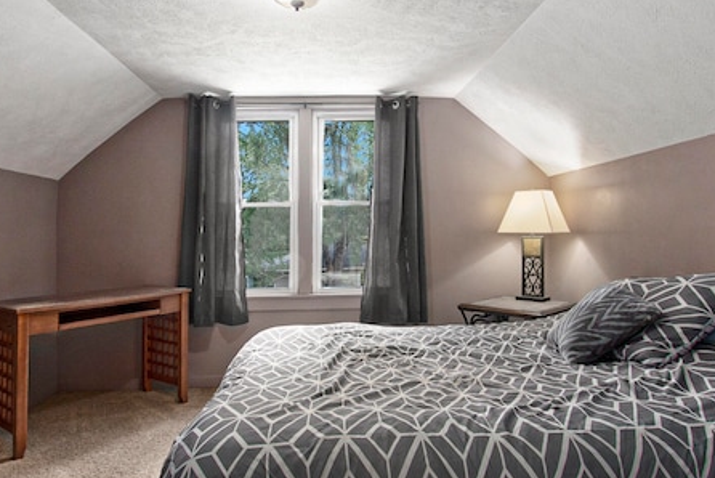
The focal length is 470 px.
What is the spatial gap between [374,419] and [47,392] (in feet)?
10.3

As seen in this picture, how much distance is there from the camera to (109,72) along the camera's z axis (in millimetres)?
2922

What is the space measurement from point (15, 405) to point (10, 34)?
1832 mm

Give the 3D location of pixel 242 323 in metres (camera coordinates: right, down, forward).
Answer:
(-0.86, 0.63, 3.53)

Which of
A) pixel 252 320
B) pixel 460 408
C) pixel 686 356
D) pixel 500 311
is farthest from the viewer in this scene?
pixel 252 320

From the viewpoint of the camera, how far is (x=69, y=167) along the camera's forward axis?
138 inches

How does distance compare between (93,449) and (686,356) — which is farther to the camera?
(93,449)

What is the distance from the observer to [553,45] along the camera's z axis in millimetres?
2444

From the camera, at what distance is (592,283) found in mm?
3123

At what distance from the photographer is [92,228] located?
3.54m

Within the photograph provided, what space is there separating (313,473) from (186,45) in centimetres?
245

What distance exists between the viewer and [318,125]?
378 centimetres

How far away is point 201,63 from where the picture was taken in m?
2.97

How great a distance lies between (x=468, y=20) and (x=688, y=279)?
1.57 m

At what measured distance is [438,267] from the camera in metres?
3.68

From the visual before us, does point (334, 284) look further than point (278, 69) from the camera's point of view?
Yes

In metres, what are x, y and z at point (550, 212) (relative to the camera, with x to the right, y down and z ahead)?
(1.33, -0.18, 3.25)

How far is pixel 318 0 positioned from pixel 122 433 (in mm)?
2590

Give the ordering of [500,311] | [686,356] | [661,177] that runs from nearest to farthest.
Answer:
[686,356], [661,177], [500,311]

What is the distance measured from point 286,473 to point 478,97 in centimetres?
299

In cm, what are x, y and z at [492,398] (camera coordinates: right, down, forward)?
(42, 49, 145)

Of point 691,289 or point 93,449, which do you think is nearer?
point 691,289

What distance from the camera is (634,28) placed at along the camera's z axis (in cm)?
203
